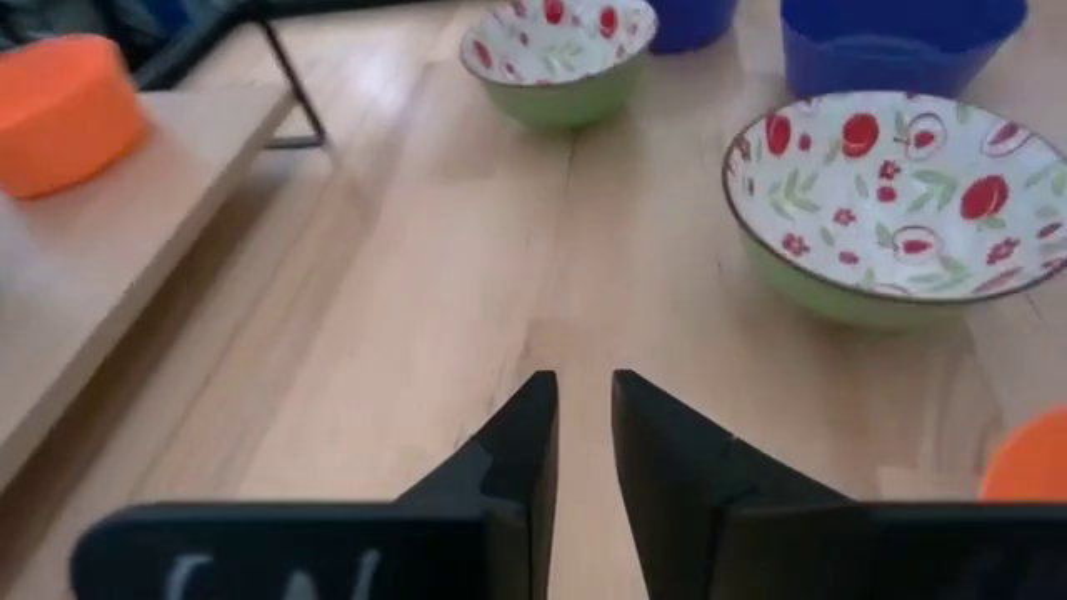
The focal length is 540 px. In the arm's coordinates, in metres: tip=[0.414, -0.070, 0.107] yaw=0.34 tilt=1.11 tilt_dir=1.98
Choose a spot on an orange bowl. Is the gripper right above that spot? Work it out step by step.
Orange bowl: pixel (72, 115)
Going straight down, the gripper lands at: (610, 575)
Error right in the picture: about -0.278 m
Error up in the picture: about 0.222 m
Picture right, in the arm's axes = (cos(yaw), sin(yaw)) = (cos(0.34), sin(0.34)) = (0.943, 0.333)
Picture up, in the arm's axes = (-sin(yaw), cos(yaw)) = (-0.333, 0.943)
Move = error right * picture right + error up * picture up = -0.278 * (0.943, 0.333) + 0.222 * (-0.333, 0.943) = (-0.336, 0.117) m
New position = tip + move = (0.414, -0.070) + (-0.336, 0.117) = (0.078, 0.047) m
Length of the move = sqrt((-0.336)^2 + 0.117^2) = 0.356 m
Lined up (within 0.02 m)? 0.356 >= 0.02, so no
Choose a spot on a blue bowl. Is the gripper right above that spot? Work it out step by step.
Blue bowl: pixel (902, 44)
Going straight down, the gripper lands at: (610, 575)
Error right in the picture: about 0.218 m
Error up in the picture: about 0.302 m
Picture right, in the arm's axes = (cos(yaw), sin(yaw)) = (cos(0.34), sin(0.34)) = (0.943, 0.333)
Picture up, in the arm's axes = (-sin(yaw), cos(yaw)) = (-0.333, 0.943)
Move = error right * picture right + error up * picture up = 0.218 * (0.943, 0.333) + 0.302 * (-0.333, 0.943) = (0.105, 0.357) m
New position = tip + move = (0.414, -0.070) + (0.105, 0.357) = (0.519, 0.287) m
Length of the move = sqrt(0.105^2 + 0.357^2) = 0.372 m
Lined up (within 0.02 m)? 0.372 >= 0.02, so no
